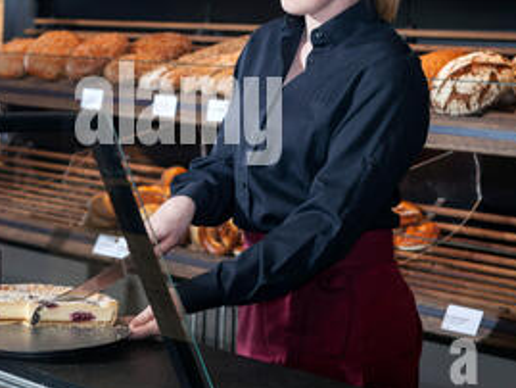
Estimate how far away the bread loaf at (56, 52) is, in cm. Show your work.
Edges: (28, 46), (77, 45)
Real size parallel to the image plane ≈ 15.7 cm
Size in the image = √((77 − 28)² + (46 − 45)²) = 49 px
Focal length ≈ 1010 px
Distance = focal length × real size / size in the image = 1010 × 15.7 / 49 = 323.6 cm
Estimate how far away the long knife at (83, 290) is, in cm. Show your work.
Edges: (30, 316), (130, 264)
Real size parallel to the image plane ≈ 13.2 cm
Size in the image = √((130 − 30)² + (316 − 264)²) = 113 px
Distance = focal length × real size / size in the image = 1010 × 13.2 / 113 = 118.0 cm
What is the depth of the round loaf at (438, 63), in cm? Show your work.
Edges: (429, 87), (468, 51)
Real size parallel to the image plane ≈ 12.8 cm
Size in the image = √((468 − 429)² + (87 − 51)²) = 53 px
Distance = focal length × real size / size in the image = 1010 × 12.8 / 53 = 243.9 cm
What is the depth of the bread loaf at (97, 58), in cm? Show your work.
Edges: (68, 77), (121, 33)
Real size parallel to the image plane ≈ 22.1 cm
Size in the image = √((121 − 68)² + (77 − 33)²) = 69 px
Distance = focal length × real size / size in the image = 1010 × 22.1 / 69 = 323.5 cm
